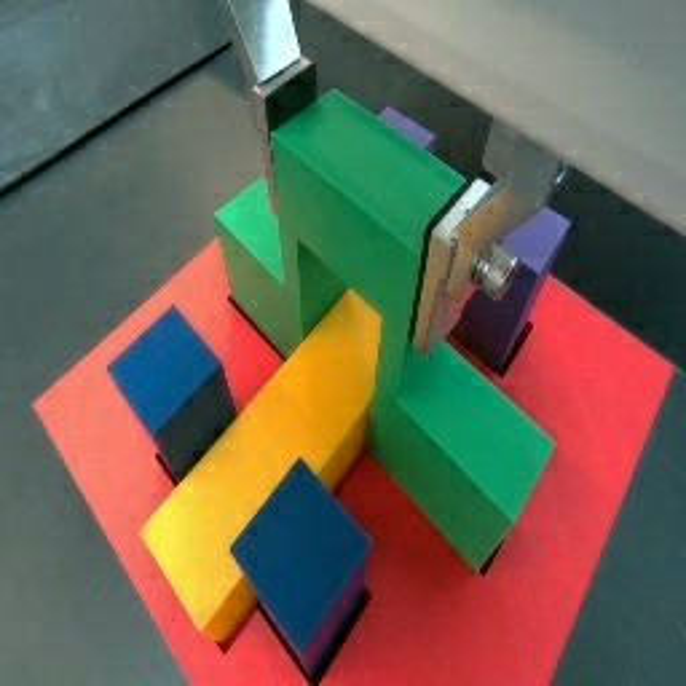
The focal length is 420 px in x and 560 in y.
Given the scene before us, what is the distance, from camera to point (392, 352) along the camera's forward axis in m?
0.139

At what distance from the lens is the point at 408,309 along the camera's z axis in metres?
0.123

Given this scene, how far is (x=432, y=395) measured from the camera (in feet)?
0.500

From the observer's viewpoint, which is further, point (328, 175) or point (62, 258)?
point (62, 258)

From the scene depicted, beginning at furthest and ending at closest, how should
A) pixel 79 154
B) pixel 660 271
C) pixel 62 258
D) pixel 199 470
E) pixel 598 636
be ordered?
1. pixel 79 154
2. pixel 62 258
3. pixel 660 271
4. pixel 598 636
5. pixel 199 470

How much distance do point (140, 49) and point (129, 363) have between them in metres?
0.353

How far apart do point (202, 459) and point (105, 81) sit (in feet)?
1.152

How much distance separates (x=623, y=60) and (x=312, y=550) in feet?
0.351

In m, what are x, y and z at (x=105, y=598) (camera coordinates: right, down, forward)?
(-0.120, 0.100, 0.216)

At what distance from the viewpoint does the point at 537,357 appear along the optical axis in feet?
0.701

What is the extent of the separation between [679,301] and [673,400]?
0.047m

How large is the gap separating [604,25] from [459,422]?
0.107 meters

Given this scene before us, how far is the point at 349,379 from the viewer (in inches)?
6.97

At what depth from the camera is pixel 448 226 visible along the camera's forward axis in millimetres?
103

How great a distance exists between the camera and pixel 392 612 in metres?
0.163

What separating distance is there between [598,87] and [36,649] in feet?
0.906

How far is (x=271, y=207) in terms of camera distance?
6.13 inches

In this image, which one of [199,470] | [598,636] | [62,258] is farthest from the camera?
[62,258]

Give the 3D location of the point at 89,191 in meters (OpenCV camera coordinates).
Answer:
(-0.209, -0.096, 0.352)

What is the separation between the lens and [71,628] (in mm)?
210

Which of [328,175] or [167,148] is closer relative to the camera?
[328,175]

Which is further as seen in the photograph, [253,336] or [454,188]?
[253,336]

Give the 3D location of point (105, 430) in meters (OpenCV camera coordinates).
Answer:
(-0.110, 0.032, 0.199)
